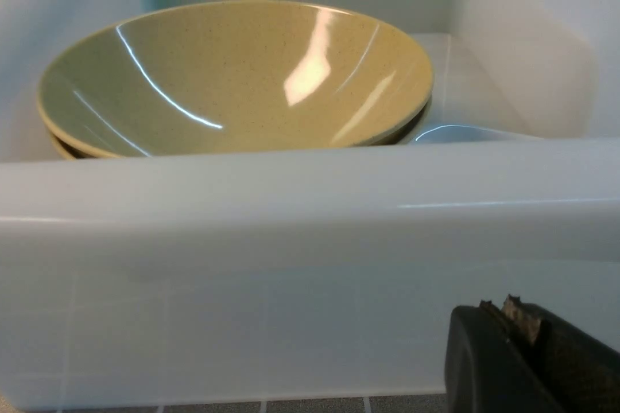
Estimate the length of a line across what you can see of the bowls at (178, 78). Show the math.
Real span ≈ 22.3 cm
Edges: (38, 85), (431, 66)
Apparent span = √((431 − 38)² + (85 − 66)²) = 393 px
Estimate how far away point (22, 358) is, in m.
0.198
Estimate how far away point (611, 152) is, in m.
0.147
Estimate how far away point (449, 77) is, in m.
0.501
